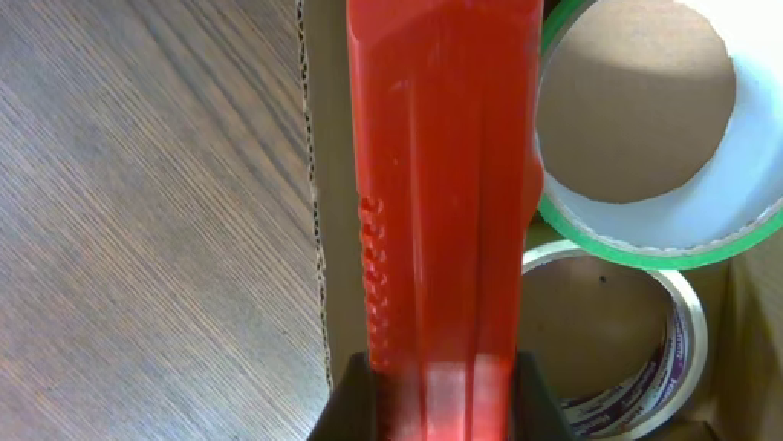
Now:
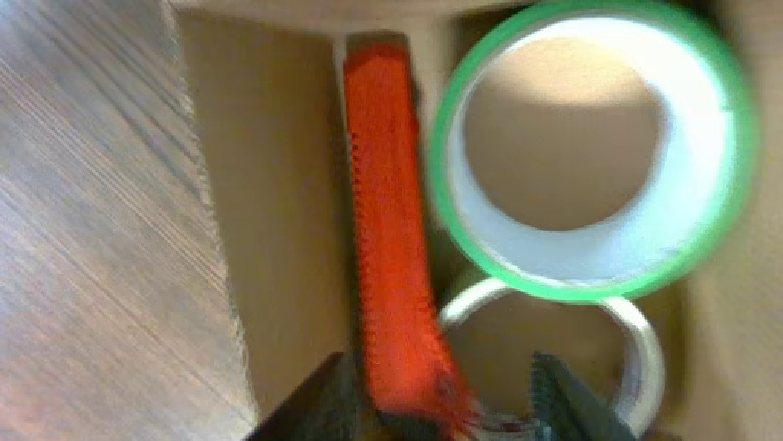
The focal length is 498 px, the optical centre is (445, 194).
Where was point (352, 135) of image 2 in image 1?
moved
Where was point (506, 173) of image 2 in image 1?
[563, 138]
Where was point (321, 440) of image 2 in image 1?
on the gripper
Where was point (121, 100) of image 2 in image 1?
[150, 14]
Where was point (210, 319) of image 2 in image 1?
[220, 265]
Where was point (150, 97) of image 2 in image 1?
[184, 14]
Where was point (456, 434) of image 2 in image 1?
moved
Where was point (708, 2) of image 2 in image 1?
out of view
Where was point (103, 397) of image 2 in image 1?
[92, 340]
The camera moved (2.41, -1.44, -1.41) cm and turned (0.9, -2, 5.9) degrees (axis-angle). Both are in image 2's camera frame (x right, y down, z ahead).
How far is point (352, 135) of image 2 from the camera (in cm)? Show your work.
Same point in image 1: it moved, so can't triangulate
Depth by eye ≈ 18.2 cm
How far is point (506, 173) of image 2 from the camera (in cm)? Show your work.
Same point in image 1: (563, 138)
Lens distortion: small
Without the rotation = (563, 138) rotated by (-0.9, 2, -5.9) degrees = (575, 133)
Disparity in x = 575 - 506 = 69 px
Pixels from centre = 575 - 445 = 130 px
Depth = (focal length × move right - pixels from centre × move ahead) / disparity = (498 × 2.41 - 130 × (-1.41)) / 69 = (1200.18 - (-183.3)) / 69 = 1383.48 / 69 = 20.1 cm
